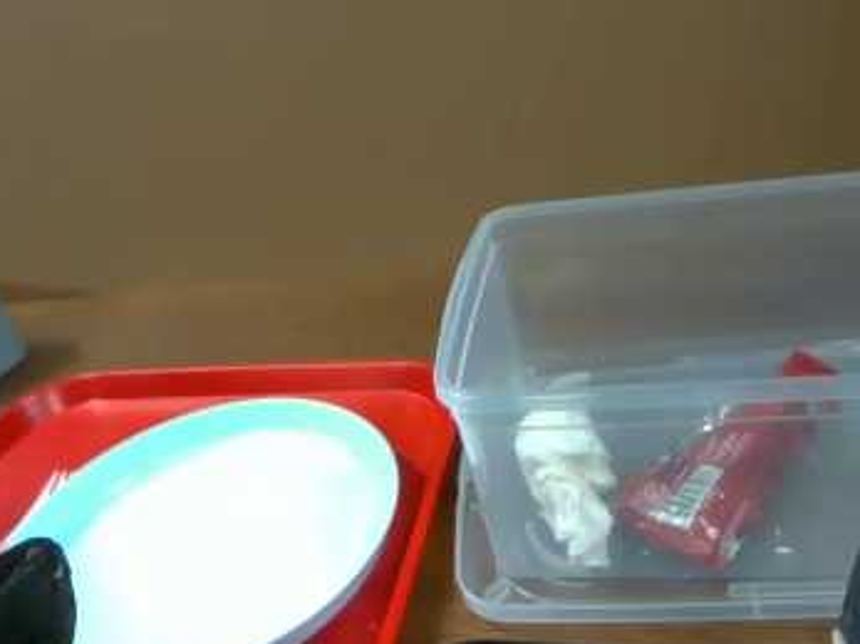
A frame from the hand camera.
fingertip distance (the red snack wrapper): 21.3 centimetres.
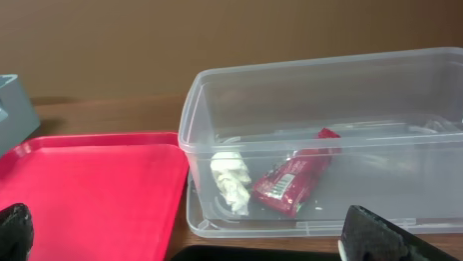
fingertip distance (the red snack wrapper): 21.4 centimetres.
